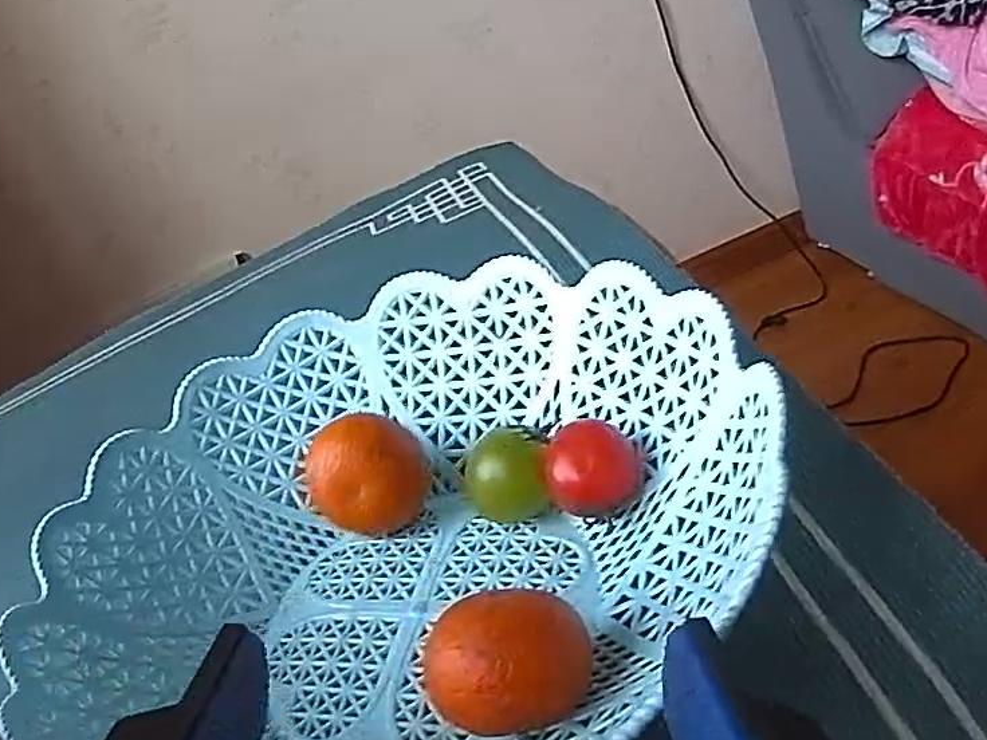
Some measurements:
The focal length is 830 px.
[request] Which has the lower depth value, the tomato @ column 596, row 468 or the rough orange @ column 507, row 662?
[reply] The rough orange
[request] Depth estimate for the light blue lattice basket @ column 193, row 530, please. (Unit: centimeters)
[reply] 26.9 cm
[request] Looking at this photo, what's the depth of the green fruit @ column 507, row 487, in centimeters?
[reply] 24.2 cm
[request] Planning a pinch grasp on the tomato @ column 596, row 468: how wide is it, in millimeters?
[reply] 28 mm
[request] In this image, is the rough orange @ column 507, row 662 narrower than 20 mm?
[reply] No
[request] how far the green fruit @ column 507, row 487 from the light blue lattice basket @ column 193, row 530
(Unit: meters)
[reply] 0.110 m
